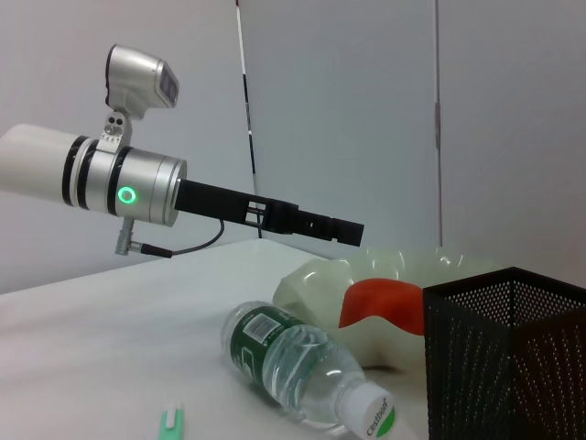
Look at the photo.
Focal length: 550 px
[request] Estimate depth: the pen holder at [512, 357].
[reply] 27.8cm
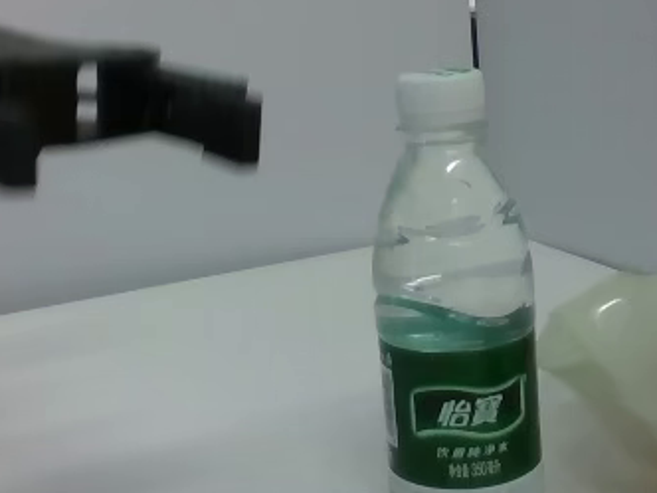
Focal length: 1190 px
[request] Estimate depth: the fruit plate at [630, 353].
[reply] 56.8cm
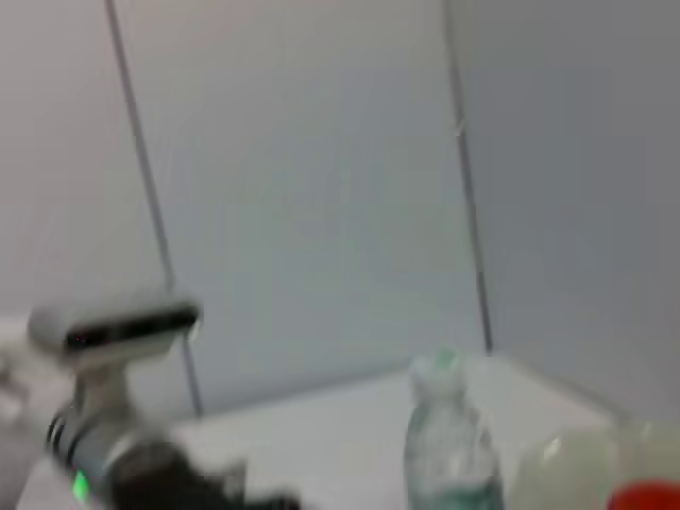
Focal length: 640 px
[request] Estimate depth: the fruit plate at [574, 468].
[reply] 52.2cm
